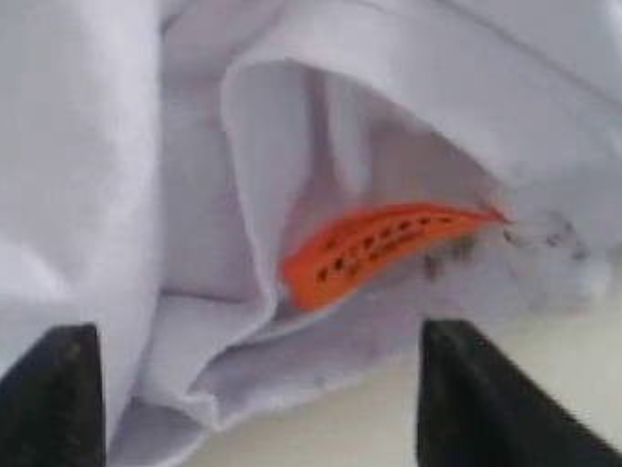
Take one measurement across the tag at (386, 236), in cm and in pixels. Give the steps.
Real span: about 4.6 cm
Edges: (285, 284), (452, 206)
Span in pixels = sqrt((452 - 285)^2 + (284 - 206)^2) = 184 px
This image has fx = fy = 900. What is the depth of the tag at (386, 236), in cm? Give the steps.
Depth = focal length * real span / span in pixels = 900 * 4.6 / 184 = 22.5 cm
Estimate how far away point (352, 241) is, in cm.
22.3
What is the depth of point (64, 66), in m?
0.165
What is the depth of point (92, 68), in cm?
16.4
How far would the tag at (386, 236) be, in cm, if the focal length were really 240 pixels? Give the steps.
Depth = focal length * real span / span in pixels = 240 * 4.6 / 184 = 6.0 cm
